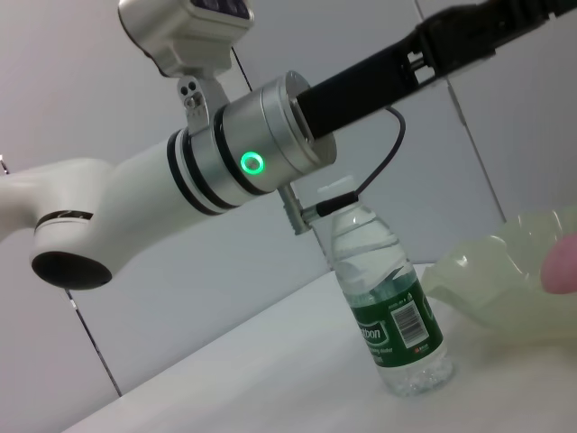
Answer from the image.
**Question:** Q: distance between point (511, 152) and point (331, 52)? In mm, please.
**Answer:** That's roughly 283 millimetres.

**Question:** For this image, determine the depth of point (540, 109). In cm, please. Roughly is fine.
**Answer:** 53 centimetres, roughly.

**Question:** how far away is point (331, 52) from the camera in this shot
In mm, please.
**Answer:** That's 735 millimetres.

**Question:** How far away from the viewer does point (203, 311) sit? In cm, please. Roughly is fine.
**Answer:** Its depth is about 86 centimetres.

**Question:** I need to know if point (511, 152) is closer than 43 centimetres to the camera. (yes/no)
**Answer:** no

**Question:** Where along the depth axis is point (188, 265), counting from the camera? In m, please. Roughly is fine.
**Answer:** Around 0.86 metres.

